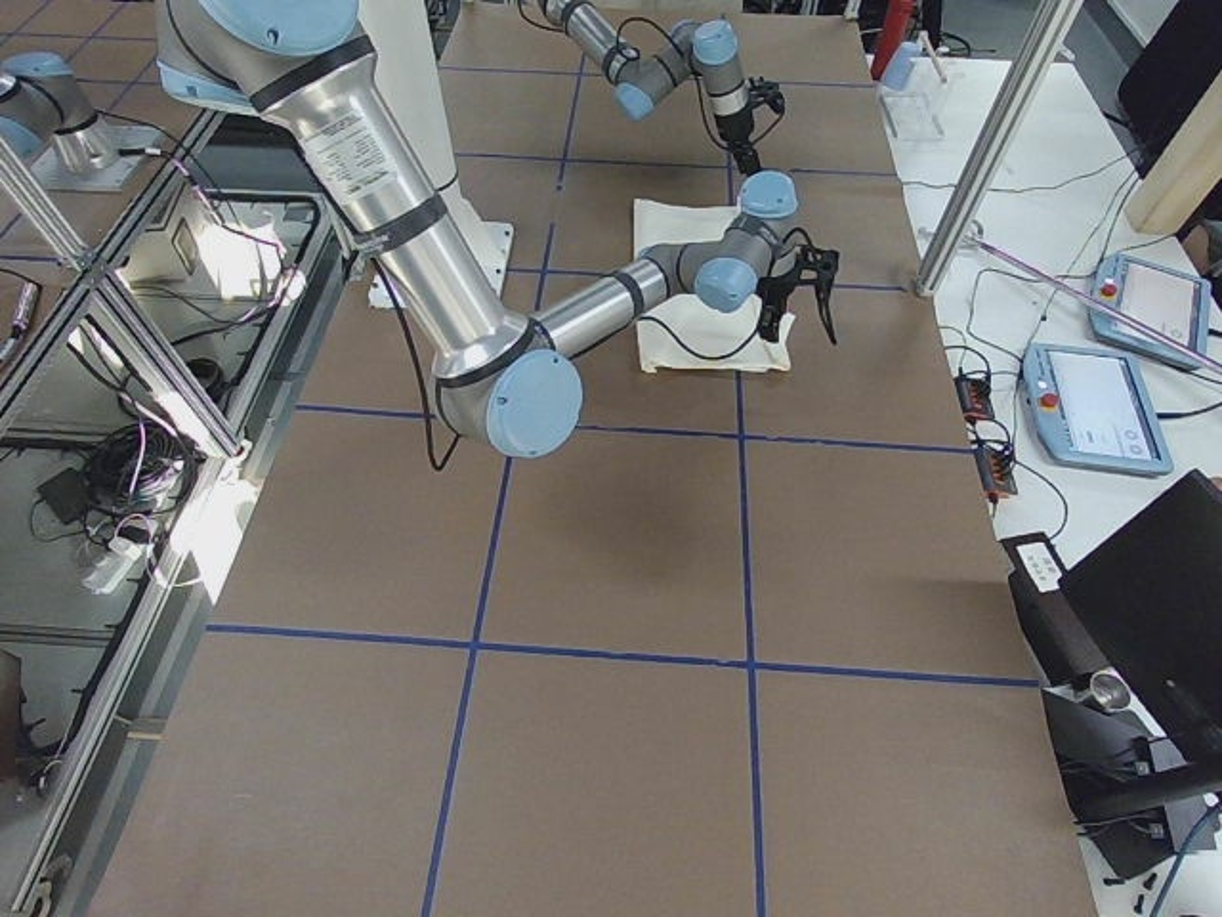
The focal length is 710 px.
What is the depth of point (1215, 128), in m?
1.509
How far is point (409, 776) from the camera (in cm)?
91.8
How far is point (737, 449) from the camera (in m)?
1.221
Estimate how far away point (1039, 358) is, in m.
1.440
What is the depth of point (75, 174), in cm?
169.2
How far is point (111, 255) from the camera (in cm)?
158.4
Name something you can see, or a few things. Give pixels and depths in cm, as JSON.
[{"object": "black laptop", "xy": [1146, 606], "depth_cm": 87.8}, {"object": "blue plastic cup", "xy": [896, 75], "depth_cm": 196.9}, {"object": "red cylinder canister", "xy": [894, 27], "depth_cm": 200.6}, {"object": "aluminium frame post", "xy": [1047, 31], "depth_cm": 101.3}, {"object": "white grabber stick tool", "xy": [974, 234], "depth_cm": 166.6}, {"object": "clear acrylic rack", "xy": [917, 111], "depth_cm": 197.5}]
